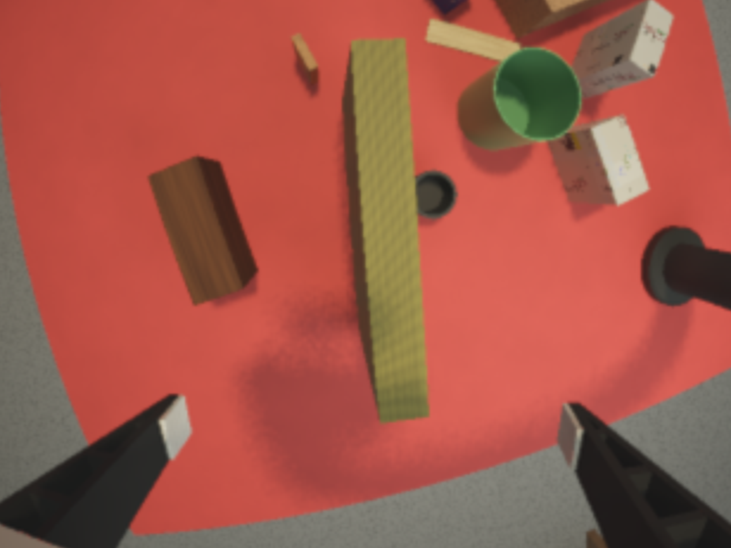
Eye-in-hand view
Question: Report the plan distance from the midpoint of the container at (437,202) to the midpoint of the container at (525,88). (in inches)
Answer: 4.0

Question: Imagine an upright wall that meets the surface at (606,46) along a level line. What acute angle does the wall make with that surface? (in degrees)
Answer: 0

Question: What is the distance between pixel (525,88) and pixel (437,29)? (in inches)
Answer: 3.9

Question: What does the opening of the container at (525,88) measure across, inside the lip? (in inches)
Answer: 2.7

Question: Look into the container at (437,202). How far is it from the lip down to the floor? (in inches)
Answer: 1.4

